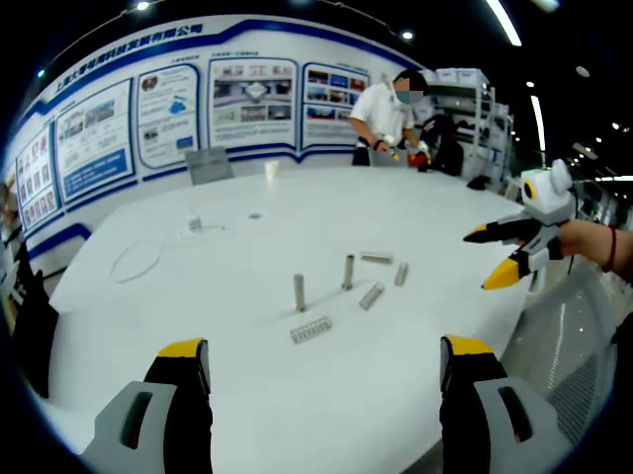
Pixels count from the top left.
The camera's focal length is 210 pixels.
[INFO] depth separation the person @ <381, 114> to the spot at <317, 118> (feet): 2.9
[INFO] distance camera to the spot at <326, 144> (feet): 7.8
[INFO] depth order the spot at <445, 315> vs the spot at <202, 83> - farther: spot at <202, 83>
